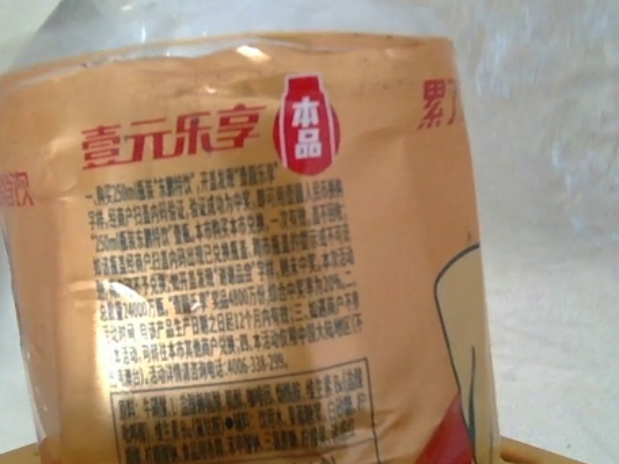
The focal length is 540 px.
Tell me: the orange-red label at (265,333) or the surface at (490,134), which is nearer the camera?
the orange-red label at (265,333)
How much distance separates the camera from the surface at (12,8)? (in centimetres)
27.7 centimetres
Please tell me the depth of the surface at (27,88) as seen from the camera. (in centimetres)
6.2 centimetres
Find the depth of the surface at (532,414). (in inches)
8.5 inches
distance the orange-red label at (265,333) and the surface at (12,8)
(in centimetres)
29.4 centimetres
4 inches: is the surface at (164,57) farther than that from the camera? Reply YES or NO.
NO
